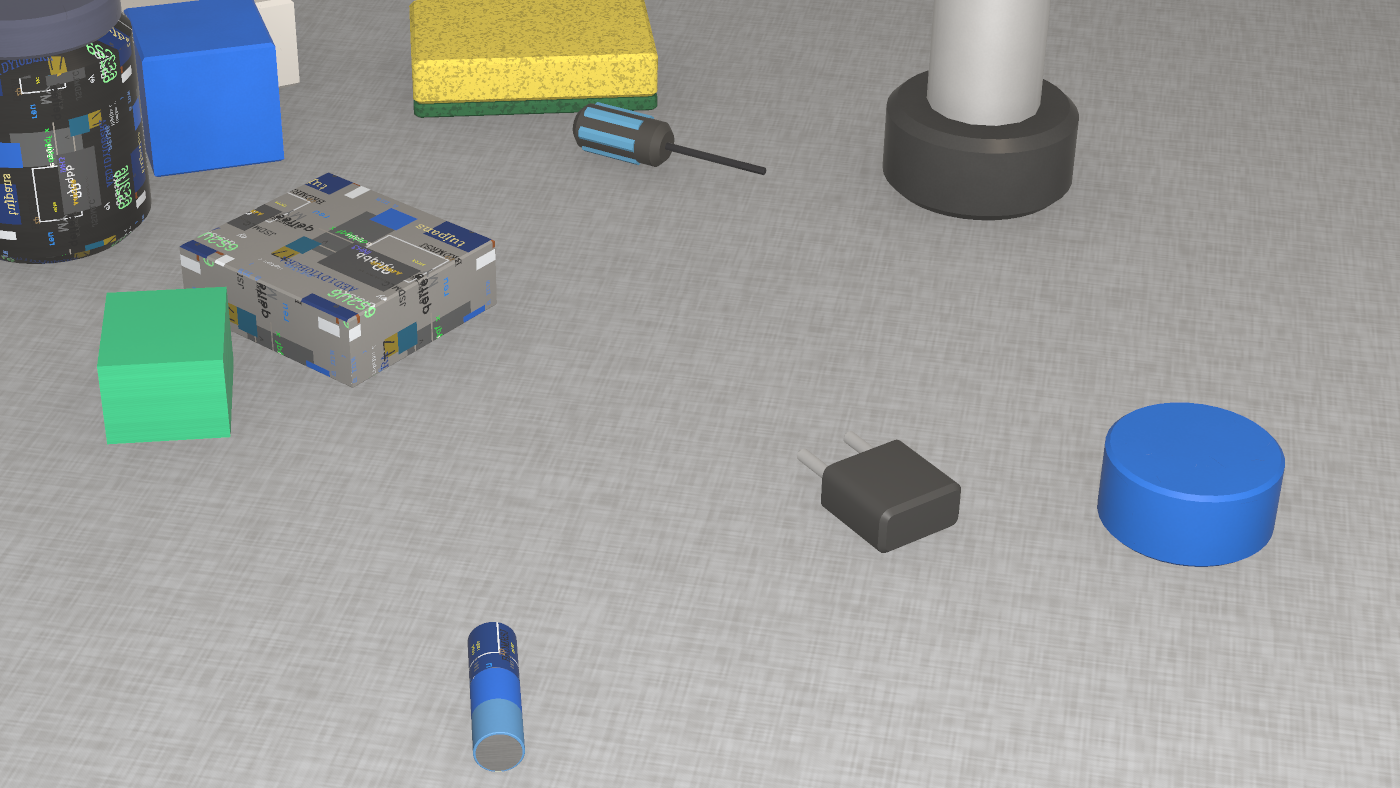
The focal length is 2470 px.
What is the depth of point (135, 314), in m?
0.827
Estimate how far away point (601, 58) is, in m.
1.021
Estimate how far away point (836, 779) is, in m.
0.681
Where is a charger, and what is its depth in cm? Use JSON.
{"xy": [886, 493], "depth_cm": 76.9}
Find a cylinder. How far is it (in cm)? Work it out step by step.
Location: (1190, 484)
Edges: (1101, 473), (1279, 496)
Apparent span = √((1279 − 1101)² + (496 − 473)²) = 179 px
True span ≈ 5.5 cm
Depth = focal length × true span / apparent span = 2470 × 5.5 / 179 = 75.9 cm
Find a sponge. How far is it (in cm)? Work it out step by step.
Location: (530, 56)
Edges: (411, 59), (656, 51)
Apparent span = √((656 − 411)² + (59 − 51)²) = 245 px
True span ≈ 10.2 cm
Depth = focal length × true span / apparent span = 2470 × 10.2 / 245 = 102.8 cm
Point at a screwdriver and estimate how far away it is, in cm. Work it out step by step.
Location: (636, 138)
Edges: (574, 122), (765, 170)
Apparent span = √((765 − 574)² + (170 − 122)²) = 197 px
True span ≈ 8.2 cm
Depth = focal length × true span / apparent span = 2470 × 8.2 / 197 = 102.8 cm
